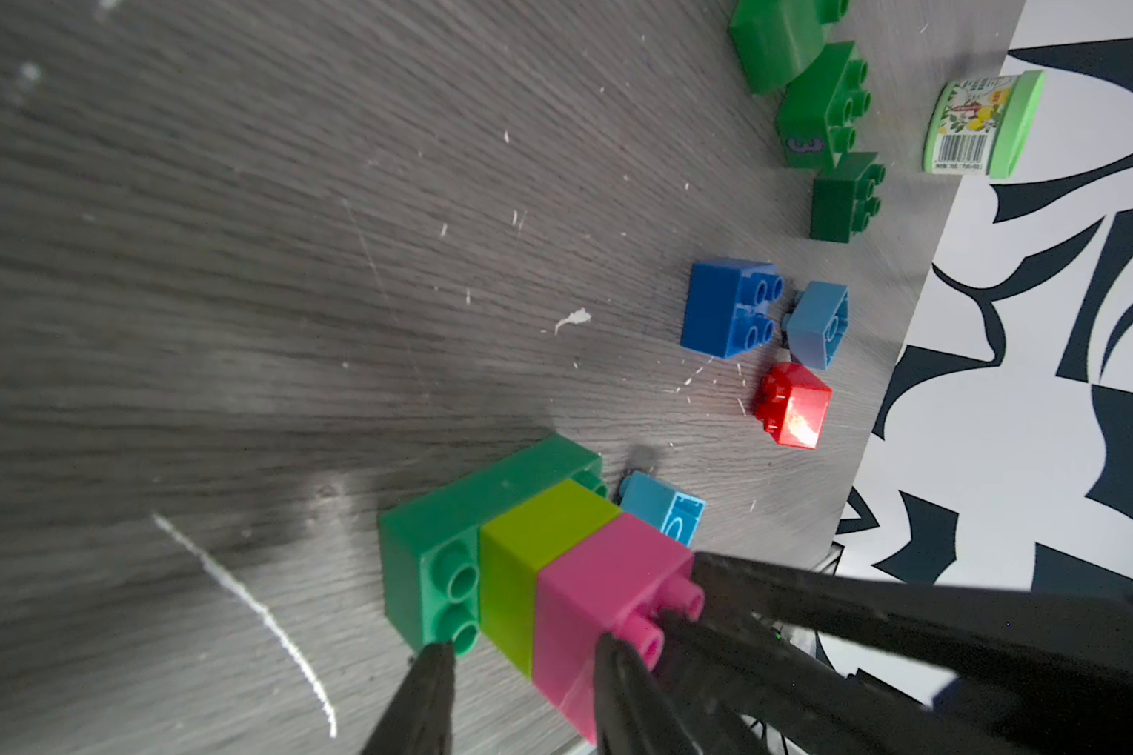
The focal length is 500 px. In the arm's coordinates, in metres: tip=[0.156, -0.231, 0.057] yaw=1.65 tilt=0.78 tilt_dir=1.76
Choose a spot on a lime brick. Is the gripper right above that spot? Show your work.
Lime brick: at (547, 526)
Spot straight below the gripper: (438, 597)
Error right in the picture ≈ 0.023 m
Error up in the picture ≈ 0.011 m
Picture right, in the arm's axes = (cos(yaw), sin(yaw)) = (cos(1.65), sin(1.65)) = (-0.079, 0.997)
Picture up, in the arm's axes = (-sin(yaw), cos(yaw)) = (-0.997, -0.079)
Move = error right × picture right + error up × picture up = 0.023 × (-0.079, 0.997) + 0.011 × (-0.997, -0.079) = (-0.013, 0.022) m
Goal = tip + move = (0.156, -0.231) + (-0.013, 0.022) = (0.143, -0.209) m
Distance to move = √((-0.013)² + 0.022²) = 0.026 m
Lined up (within 0.02 m)? 0.026 ≥ 0.02, so no
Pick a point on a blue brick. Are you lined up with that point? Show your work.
Blue brick: at (735, 288)
Spot straight below the gripper: (438, 597)
Error right in the picture ≈ 0.132 m
Error up in the picture ≈ 0.047 m
Picture right, in the arm's axes = (cos(yaw), sin(yaw)) = (cos(1.65), sin(1.65)) = (-0.079, 0.997)
Picture up, in the arm's axes = (-sin(yaw), cos(yaw)) = (-0.997, -0.079)
Move = error right × picture right + error up × picture up = 0.132 × (-0.079, 0.997) + 0.047 × (-0.997, -0.079) = (-0.057, 0.128) m
Goal = tip + move = (0.156, -0.231) + (-0.057, 0.128) = (0.099, -0.103) m
Distance to move = √((-0.057)² + 0.128²) = 0.140 m
Lined up (within 0.02 m)? 0.140 ≥ 0.02, so no
